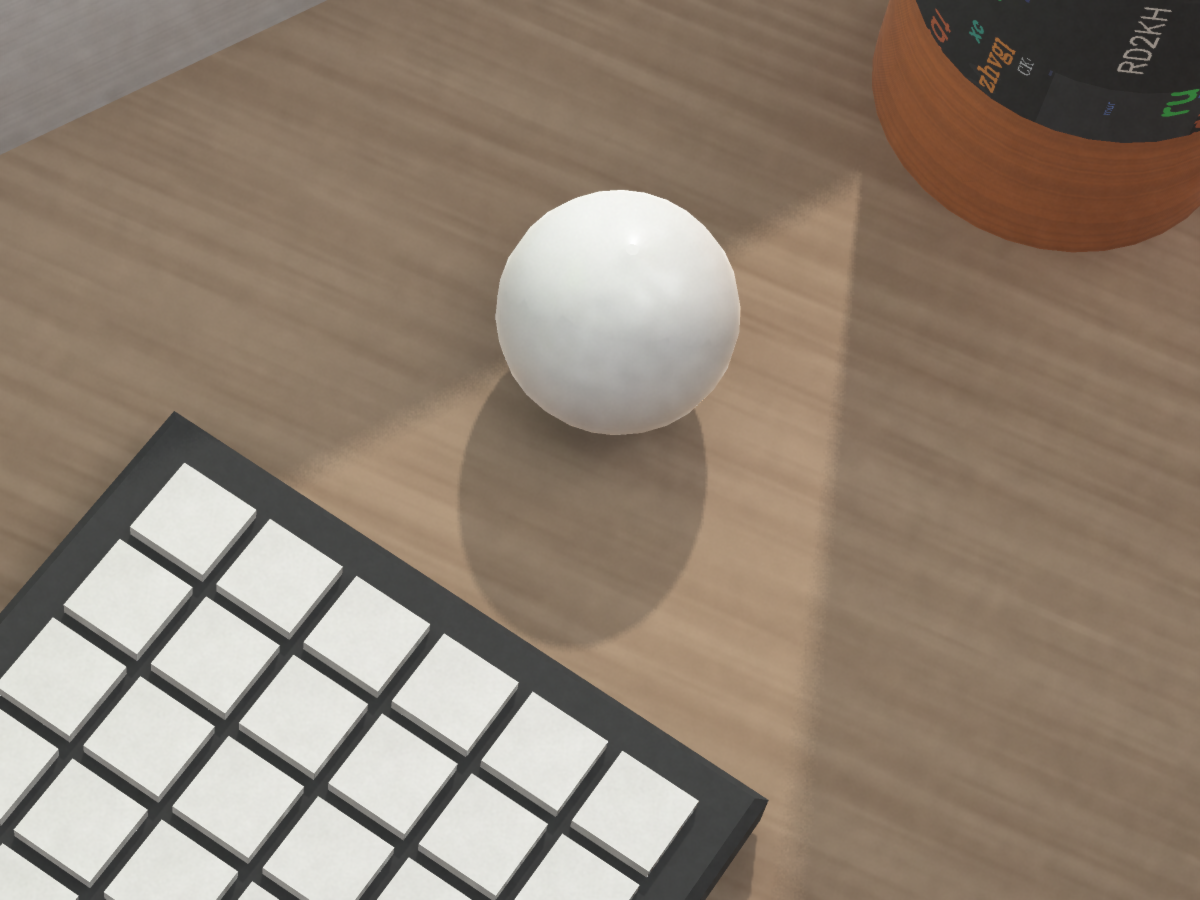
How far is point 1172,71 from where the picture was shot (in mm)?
585

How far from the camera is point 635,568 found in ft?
1.96

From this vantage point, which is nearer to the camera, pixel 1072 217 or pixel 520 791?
pixel 520 791

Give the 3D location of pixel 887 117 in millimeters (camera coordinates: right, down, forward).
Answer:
(58, -67, 645)

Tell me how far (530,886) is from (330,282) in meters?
0.13

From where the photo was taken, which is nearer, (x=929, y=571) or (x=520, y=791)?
(x=520, y=791)

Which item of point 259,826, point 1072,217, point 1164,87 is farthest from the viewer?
point 1072,217

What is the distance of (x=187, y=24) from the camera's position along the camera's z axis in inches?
24.64

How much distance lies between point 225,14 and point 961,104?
0.14 m

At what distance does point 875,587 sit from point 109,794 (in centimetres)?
14.9

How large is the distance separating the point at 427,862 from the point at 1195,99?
20.0 cm

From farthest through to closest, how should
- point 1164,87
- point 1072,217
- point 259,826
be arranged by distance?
1. point 1072,217
2. point 1164,87
3. point 259,826

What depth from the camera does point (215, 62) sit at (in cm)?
64.0

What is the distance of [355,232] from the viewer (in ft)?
2.05

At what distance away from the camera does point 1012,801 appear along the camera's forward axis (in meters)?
0.58

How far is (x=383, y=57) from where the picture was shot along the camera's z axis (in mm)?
645

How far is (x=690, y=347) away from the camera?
57.9 cm

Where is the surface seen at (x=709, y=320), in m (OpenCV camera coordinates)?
(0.020, -0.023, 0.581)

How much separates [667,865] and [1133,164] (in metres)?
0.17

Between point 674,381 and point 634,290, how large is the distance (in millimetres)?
19

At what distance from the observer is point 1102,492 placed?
61.6 cm

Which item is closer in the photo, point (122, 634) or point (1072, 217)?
point (122, 634)

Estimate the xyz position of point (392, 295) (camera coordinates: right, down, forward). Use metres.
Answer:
(-0.040, -0.030, 0.619)
